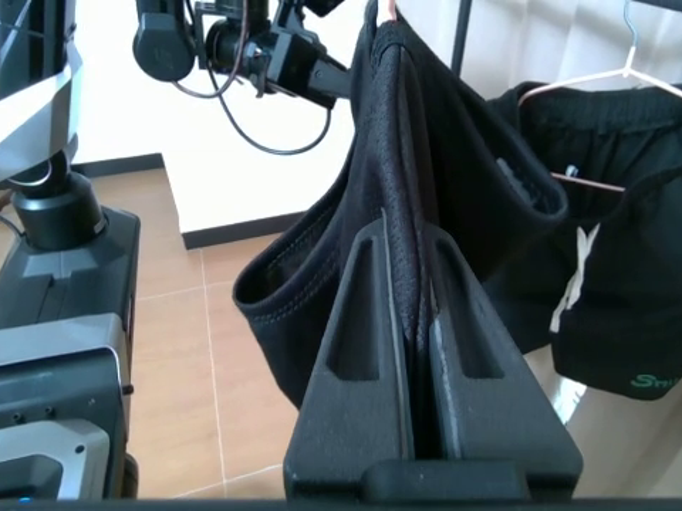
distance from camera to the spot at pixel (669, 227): 0.5 metres.
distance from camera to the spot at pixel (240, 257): 1.9 metres.
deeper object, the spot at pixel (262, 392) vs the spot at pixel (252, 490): The spot at pixel (262, 392).
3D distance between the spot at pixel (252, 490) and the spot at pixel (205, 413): 0.3 metres.
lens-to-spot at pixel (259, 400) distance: 1.4 metres.
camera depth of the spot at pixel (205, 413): 1.4 metres.
